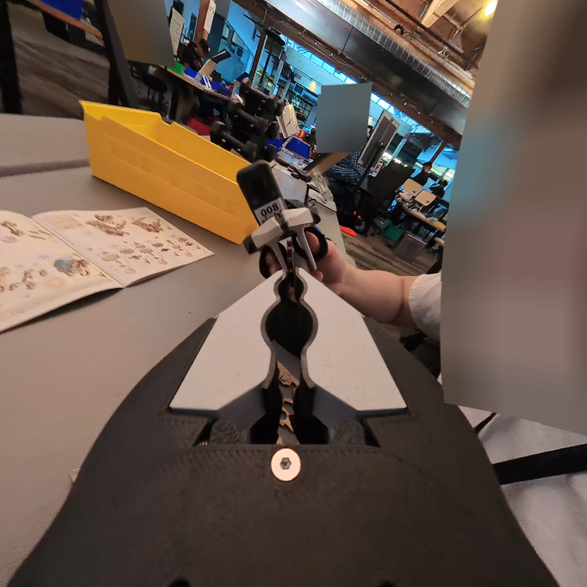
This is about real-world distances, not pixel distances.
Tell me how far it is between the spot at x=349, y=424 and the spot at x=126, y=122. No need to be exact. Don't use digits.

Sixty centimetres.

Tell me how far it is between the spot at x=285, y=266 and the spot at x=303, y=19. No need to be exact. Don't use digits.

Six hundred seventy-six centimetres.

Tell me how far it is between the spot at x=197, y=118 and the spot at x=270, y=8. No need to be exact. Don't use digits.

Three hundred seventeen centimetres.

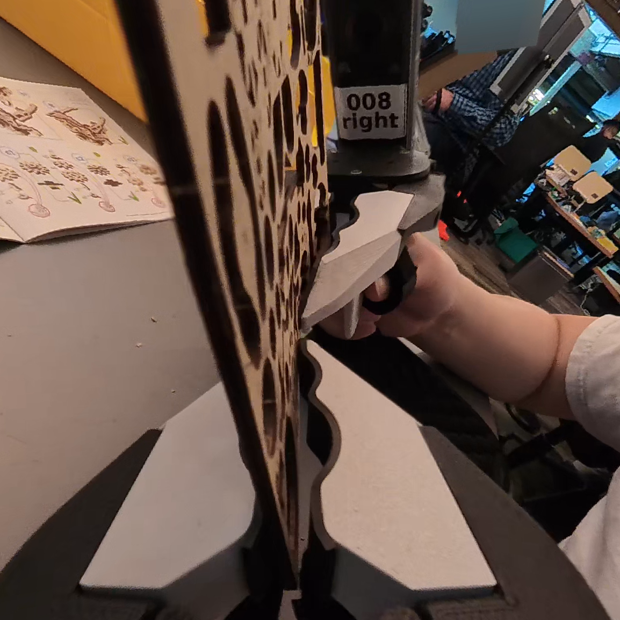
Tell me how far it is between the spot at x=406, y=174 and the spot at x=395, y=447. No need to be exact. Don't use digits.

Eighteen centimetres.

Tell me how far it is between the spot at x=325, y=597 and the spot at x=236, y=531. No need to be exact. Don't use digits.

Fourteen centimetres.

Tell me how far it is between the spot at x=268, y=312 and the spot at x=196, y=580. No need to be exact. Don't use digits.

Four centimetres.

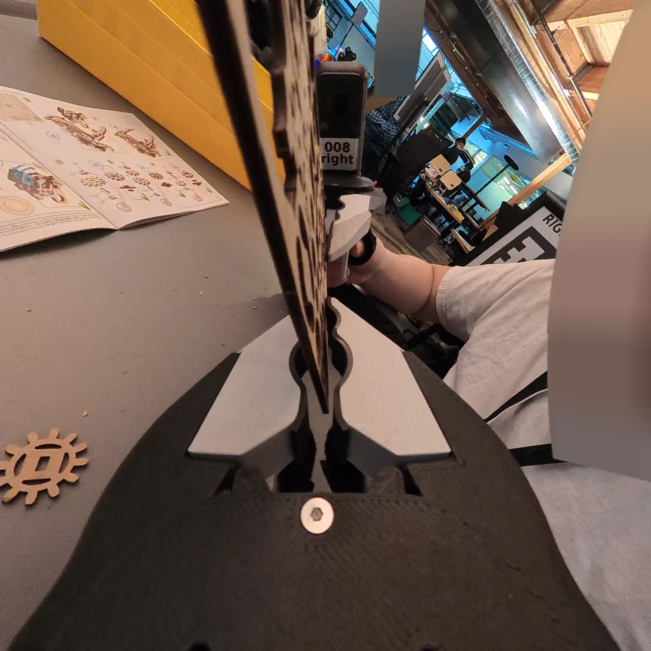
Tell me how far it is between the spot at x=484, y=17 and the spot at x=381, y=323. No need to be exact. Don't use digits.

Six hundred sixty-three centimetres.

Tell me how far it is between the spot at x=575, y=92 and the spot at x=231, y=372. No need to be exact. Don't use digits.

Six hundred ninety-five centimetres.

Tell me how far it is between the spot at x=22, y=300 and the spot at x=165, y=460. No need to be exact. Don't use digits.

Sixteen centimetres.

